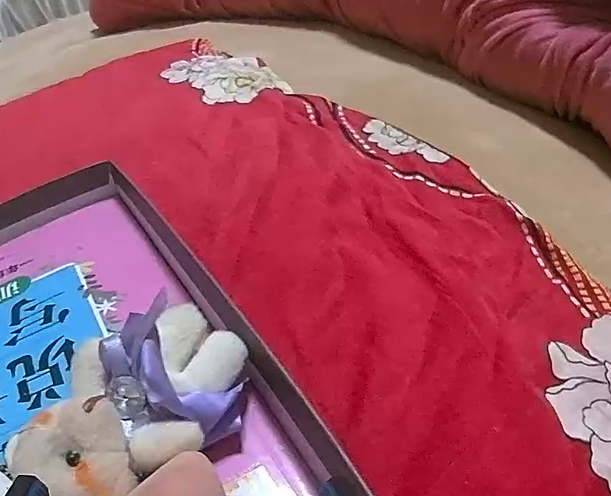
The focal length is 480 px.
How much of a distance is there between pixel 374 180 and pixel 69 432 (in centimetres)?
24.9

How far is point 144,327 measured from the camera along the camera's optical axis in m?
0.161

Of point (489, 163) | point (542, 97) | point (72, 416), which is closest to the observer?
point (72, 416)

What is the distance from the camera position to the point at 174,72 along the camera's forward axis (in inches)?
22.54

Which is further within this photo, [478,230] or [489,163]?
[489,163]

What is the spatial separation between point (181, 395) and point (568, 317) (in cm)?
20.4

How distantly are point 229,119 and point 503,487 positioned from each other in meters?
0.373

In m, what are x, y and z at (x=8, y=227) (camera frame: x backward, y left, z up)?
(-0.294, 0.205, 0.023)

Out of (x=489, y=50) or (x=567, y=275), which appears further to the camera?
(x=489, y=50)

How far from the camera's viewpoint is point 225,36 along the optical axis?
2.467ft

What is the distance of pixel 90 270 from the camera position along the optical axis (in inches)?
10.46

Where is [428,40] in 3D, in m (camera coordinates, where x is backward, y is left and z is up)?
(-0.575, -0.170, 0.272)

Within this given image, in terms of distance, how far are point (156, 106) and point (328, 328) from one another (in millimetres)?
364

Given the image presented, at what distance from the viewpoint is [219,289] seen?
0.666ft

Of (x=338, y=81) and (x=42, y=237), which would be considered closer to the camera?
(x=42, y=237)

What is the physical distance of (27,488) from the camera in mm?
85

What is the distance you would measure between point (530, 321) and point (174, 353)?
0.176m

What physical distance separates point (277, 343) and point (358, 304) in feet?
0.147

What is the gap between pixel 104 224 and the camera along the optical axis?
0.995ft

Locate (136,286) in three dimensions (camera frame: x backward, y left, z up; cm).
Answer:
(-25.3, 9.3, -2.0)

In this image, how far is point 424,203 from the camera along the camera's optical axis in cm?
30.3

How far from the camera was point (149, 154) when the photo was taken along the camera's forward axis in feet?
1.290

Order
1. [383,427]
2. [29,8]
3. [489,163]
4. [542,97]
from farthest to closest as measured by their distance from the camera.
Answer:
[29,8], [542,97], [489,163], [383,427]
